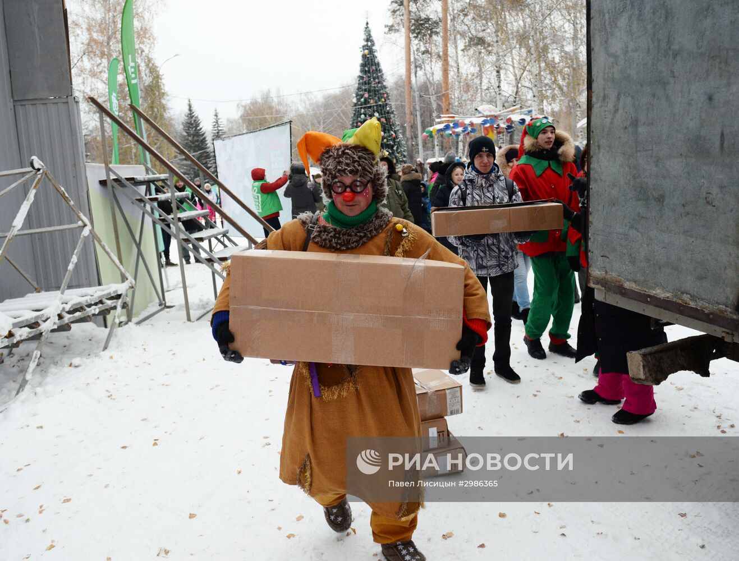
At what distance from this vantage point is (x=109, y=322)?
21.5 ft

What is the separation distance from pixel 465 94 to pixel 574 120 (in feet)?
15.6

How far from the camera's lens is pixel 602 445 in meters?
3.51

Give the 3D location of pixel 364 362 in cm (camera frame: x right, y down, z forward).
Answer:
(-2, 31, 212)

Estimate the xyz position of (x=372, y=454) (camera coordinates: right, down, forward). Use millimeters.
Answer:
(14, 721, 2365)

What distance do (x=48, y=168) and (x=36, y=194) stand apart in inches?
12.5

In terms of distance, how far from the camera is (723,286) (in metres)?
1.95

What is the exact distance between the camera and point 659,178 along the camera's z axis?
2.13 m

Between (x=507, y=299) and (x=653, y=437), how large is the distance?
1.38 m

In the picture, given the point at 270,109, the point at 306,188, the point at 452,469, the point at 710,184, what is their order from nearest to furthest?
1. the point at 710,184
2. the point at 452,469
3. the point at 306,188
4. the point at 270,109

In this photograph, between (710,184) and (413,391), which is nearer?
(710,184)

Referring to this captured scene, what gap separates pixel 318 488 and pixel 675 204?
1.81 metres

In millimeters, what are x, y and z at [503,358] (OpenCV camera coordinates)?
(1089, 635, 4625)

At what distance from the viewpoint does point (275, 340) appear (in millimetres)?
2145

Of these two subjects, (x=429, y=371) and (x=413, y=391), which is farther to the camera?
(x=429, y=371)

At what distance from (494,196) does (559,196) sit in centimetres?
68

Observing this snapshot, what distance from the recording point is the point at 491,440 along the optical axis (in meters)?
3.68

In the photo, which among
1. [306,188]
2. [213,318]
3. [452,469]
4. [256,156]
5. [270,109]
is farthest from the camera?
[270,109]

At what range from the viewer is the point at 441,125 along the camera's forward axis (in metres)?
15.0

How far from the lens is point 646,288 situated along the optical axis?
2312mm

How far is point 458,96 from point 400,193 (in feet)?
61.1

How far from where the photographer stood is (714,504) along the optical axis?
2.85 m

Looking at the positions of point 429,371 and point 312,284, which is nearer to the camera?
point 312,284
